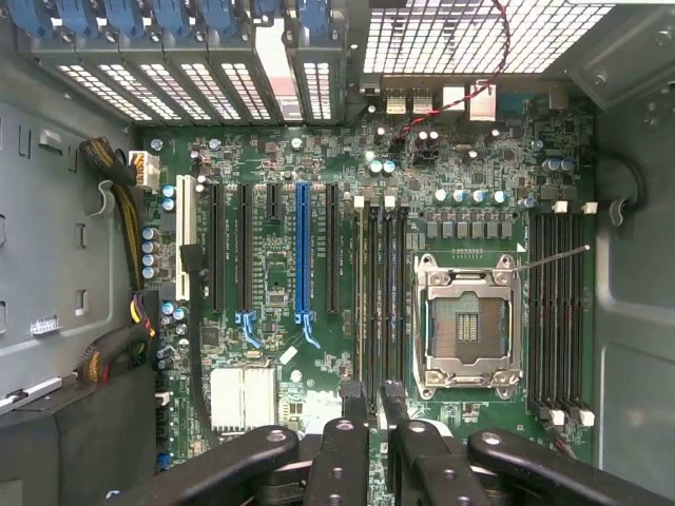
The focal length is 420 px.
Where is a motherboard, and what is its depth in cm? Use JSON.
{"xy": [369, 253], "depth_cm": 29.5}
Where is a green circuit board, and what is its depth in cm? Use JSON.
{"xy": [471, 158], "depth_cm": 29.1}
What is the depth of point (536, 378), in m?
0.294
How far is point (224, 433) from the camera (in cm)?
29.2
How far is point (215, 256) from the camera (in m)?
0.292
